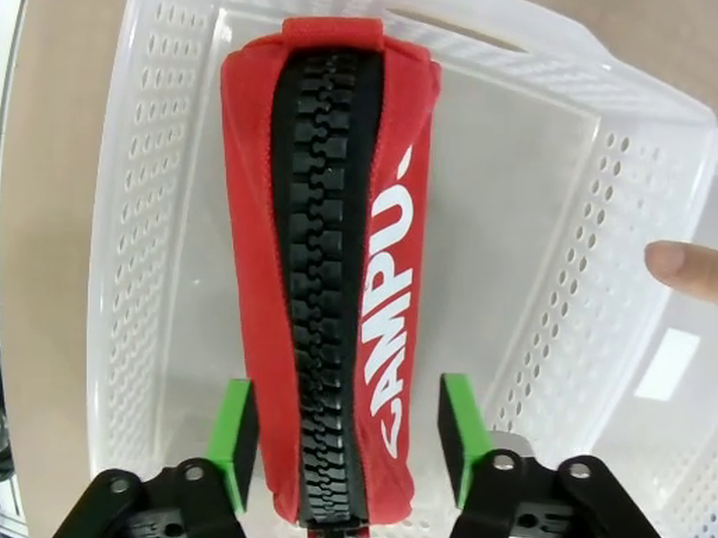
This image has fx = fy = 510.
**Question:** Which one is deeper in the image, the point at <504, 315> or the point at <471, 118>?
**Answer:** The point at <504, 315>

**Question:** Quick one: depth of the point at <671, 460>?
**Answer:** 31.8 cm

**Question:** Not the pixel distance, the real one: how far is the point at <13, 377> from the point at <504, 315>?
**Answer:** 29.5 cm

